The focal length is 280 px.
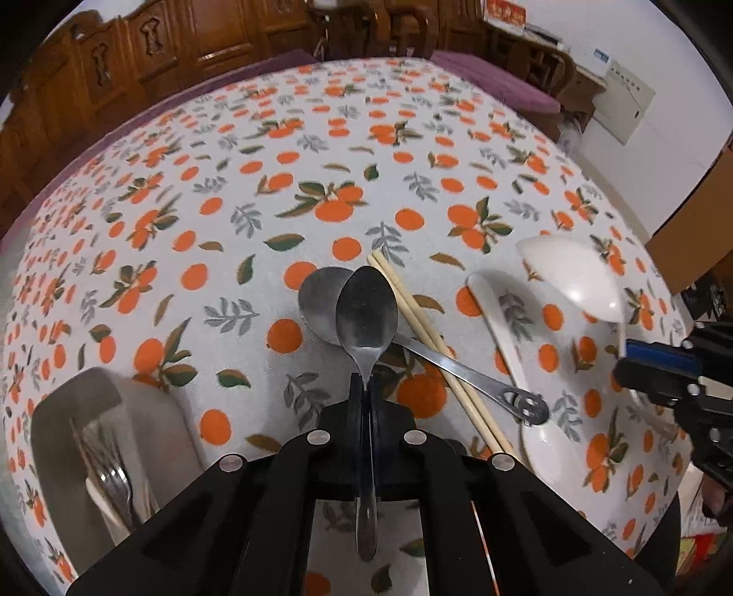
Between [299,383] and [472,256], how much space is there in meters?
0.14

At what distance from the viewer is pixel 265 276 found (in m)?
0.17

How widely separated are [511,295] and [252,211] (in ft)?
0.65

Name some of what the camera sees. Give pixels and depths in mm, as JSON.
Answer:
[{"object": "steel spoon", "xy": [365, 317], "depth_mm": 131}]

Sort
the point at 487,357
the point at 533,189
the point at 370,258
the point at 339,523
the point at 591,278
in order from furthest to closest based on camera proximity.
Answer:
1. the point at 533,189
2. the point at 370,258
3. the point at 487,357
4. the point at 339,523
5. the point at 591,278

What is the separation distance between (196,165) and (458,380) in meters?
0.30

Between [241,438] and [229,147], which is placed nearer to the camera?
[241,438]

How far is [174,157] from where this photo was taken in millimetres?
232

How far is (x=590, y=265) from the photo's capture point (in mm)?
91

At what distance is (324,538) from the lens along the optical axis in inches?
4.38

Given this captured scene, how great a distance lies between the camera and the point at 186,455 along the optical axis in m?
0.11

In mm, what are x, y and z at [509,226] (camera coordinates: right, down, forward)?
(117, -70, 202)

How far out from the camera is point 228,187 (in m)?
0.21

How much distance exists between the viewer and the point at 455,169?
227mm

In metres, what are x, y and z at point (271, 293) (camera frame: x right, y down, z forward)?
(-0.058, -0.012, 0.167)

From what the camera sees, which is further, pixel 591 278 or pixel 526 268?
pixel 526 268

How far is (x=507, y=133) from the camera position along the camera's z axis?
10.88 inches

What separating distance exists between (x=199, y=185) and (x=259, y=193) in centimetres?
7.1
